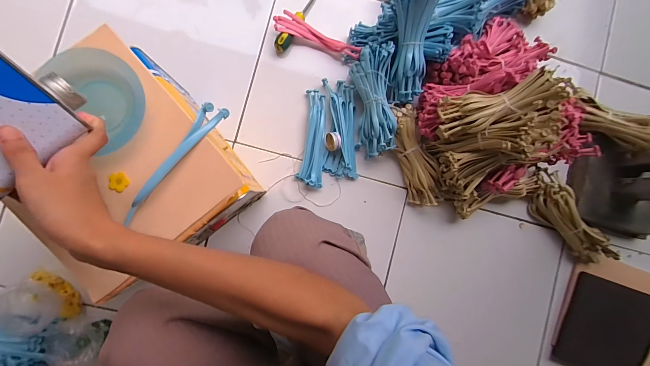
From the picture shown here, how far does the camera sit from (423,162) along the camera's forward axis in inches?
24.27

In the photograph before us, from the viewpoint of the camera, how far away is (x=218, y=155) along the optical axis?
0.394 metres

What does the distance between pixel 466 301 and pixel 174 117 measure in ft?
2.298

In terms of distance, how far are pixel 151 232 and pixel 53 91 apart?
18.2 cm

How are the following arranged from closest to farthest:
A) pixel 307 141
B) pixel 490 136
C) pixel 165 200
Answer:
pixel 165 200, pixel 490 136, pixel 307 141

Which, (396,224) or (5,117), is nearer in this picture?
(5,117)

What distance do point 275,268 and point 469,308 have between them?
1.973 feet

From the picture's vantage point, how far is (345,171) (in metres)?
0.638

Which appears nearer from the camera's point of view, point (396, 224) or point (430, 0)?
point (430, 0)

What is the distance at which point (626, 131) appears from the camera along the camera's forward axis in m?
0.569

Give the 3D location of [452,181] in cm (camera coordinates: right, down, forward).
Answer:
(25.4, -0.3, 58.9)

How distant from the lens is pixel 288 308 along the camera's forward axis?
0.249m

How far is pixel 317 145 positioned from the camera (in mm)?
629

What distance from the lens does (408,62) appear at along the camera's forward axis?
57.7cm

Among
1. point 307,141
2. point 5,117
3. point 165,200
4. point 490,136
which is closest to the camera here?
point 5,117

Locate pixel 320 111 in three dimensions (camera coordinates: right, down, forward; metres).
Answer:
(-0.010, -0.152, 0.634)

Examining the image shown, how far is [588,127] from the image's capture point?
0.657 meters

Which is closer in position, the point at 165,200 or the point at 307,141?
the point at 165,200

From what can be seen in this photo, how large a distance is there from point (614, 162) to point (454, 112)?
0.406m

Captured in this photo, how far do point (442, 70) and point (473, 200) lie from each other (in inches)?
10.84

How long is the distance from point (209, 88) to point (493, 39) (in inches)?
24.19

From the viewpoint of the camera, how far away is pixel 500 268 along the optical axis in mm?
686

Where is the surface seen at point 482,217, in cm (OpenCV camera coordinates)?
(35.5, 7.8, 66.6)
